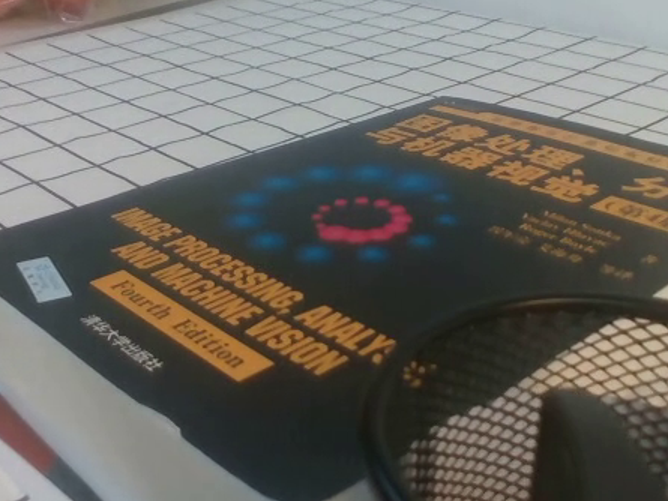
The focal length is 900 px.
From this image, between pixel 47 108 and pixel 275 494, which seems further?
pixel 47 108

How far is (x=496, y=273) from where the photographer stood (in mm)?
290

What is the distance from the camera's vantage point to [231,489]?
0.669 ft

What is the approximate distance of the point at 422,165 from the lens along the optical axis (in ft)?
1.236

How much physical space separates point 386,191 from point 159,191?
8.9 centimetres

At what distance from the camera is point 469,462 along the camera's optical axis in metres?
0.200

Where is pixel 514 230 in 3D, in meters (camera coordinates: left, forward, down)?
(-0.063, 0.319, -0.007)

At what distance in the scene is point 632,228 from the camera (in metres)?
0.319

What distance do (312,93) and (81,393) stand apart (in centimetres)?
45.1

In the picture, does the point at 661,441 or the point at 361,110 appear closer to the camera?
the point at 661,441

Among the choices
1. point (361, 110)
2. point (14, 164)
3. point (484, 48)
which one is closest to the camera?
point (14, 164)

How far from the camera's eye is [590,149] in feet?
1.280

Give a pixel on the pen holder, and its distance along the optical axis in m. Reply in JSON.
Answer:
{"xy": [460, 351], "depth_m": 0.190}

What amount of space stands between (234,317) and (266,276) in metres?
0.026

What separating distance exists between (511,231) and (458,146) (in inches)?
3.45

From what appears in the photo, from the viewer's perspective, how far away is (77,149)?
57.1 centimetres

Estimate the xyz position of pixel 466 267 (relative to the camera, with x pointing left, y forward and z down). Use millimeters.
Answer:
(-43, 294, 6)

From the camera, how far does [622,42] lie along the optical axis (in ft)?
2.551
